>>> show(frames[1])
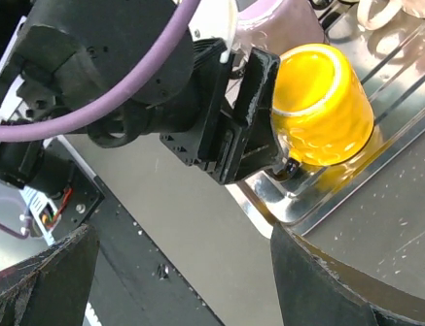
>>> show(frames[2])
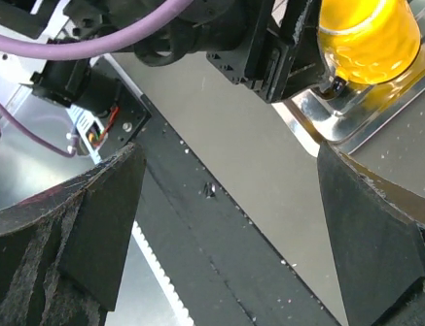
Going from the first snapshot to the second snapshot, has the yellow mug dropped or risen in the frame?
risen
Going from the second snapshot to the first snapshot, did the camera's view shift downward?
no
